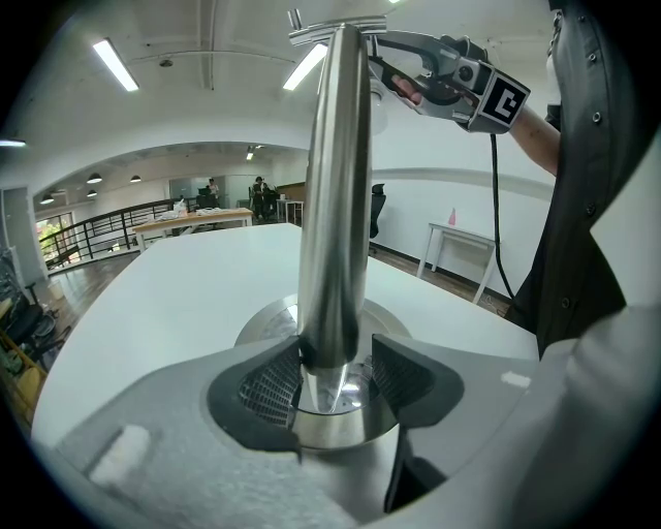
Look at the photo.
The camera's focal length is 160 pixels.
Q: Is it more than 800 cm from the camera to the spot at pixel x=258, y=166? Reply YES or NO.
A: NO
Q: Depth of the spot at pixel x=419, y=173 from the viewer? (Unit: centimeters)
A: 201.7 cm
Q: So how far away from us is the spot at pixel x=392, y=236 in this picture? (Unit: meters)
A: 2.724 m
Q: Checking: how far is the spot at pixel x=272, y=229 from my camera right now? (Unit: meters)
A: 0.611 m
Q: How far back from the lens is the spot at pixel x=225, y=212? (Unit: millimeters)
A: 1410 mm
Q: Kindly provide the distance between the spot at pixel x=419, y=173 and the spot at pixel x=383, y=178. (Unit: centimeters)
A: 70.3 cm
